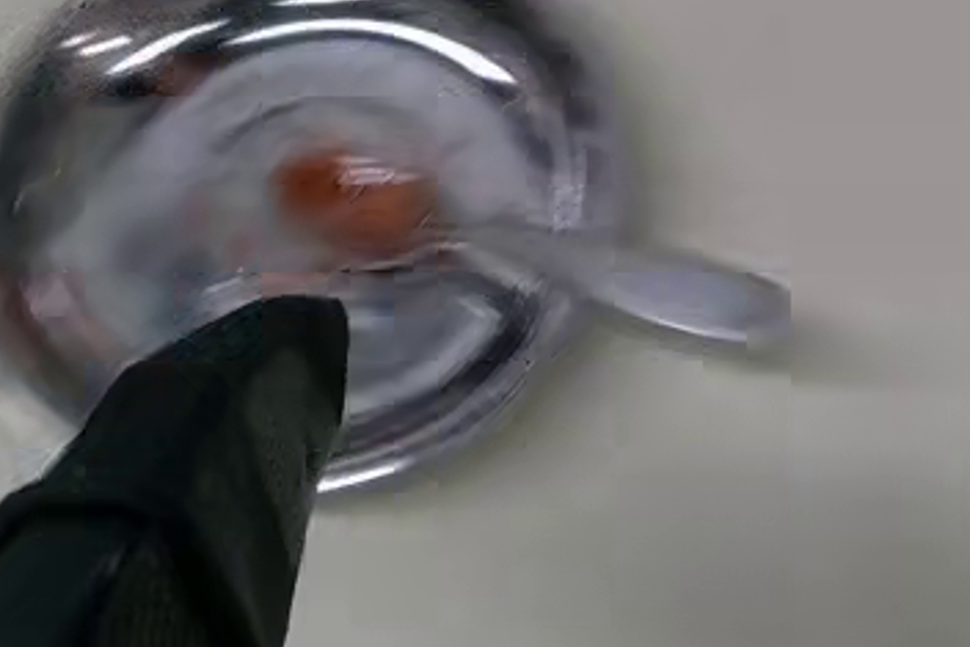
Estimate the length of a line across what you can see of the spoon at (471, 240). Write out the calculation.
Real span ≈ 12.1 cm
Edge pixels: (276, 185), (787, 330)
Span in pixels = sqrt((787 - 276)^2 + (330 - 185)^2) = 531 px
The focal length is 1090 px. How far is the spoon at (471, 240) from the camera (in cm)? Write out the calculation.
Distance from the camera = focal length * real span / span in pixels = 1090 * 12.1 / 531 = 24.8 cm
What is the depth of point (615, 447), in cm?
22.3
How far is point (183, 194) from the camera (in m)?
0.25
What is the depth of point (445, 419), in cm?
21.0
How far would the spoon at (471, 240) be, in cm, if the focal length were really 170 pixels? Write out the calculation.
Distance from the camera = focal length * real span / span in pixels = 170 * 12.1 / 531 = 3.9 cm
